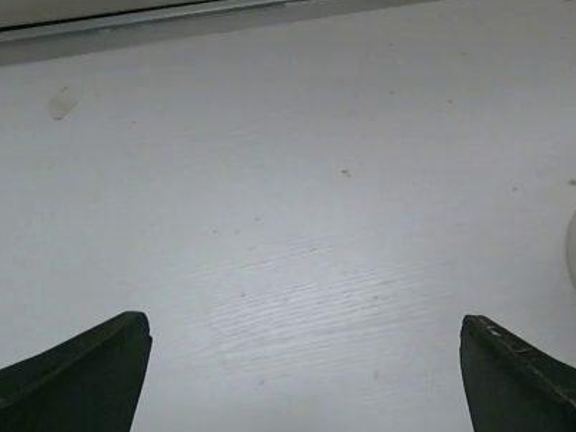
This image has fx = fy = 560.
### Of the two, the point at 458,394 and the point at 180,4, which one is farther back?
point at 180,4

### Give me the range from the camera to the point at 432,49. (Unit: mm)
550

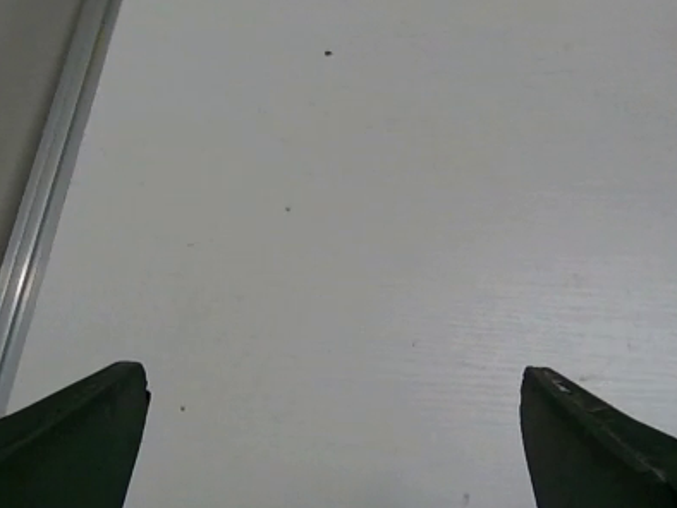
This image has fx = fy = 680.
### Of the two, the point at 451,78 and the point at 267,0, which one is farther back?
point at 267,0

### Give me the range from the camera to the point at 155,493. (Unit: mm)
330

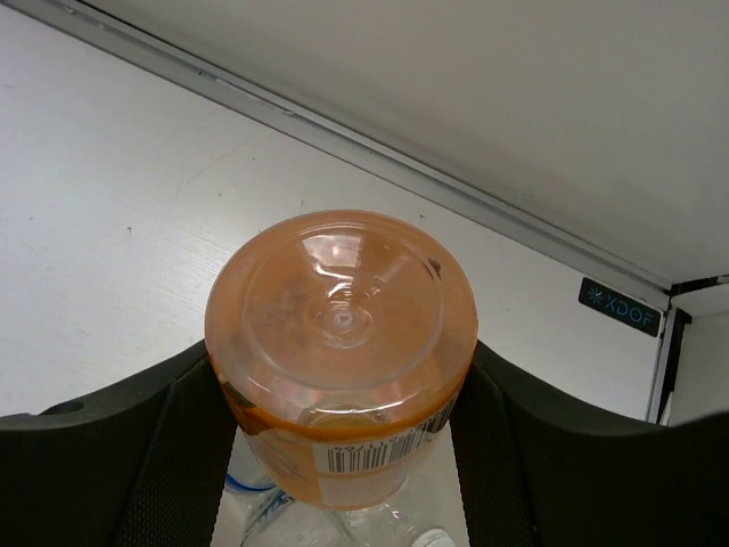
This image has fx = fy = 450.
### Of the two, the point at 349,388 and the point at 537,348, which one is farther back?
point at 537,348

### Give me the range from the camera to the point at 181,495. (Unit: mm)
94

